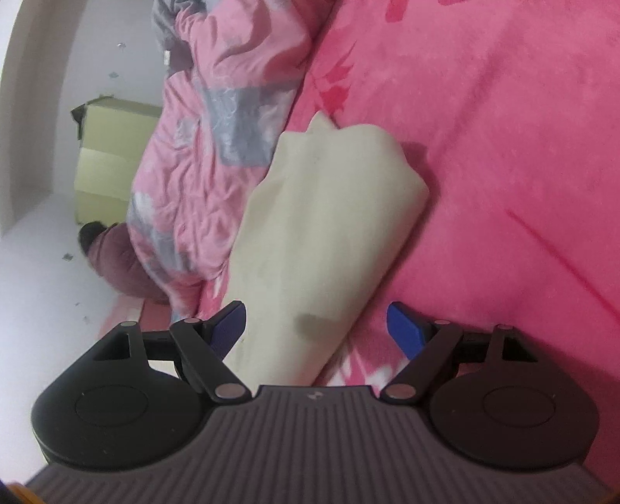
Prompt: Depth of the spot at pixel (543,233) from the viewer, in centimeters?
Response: Approx. 8.1 cm.

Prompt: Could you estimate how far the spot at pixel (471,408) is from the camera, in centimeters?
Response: Approx. 4.6 cm.

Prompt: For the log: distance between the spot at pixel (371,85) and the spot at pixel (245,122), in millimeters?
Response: Approx. 266 mm.

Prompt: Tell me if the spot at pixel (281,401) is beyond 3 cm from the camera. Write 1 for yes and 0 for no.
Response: 1

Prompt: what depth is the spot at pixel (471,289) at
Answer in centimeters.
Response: Approx. 10.7 cm.

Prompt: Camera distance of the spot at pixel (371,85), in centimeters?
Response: Approx. 22.9 cm.

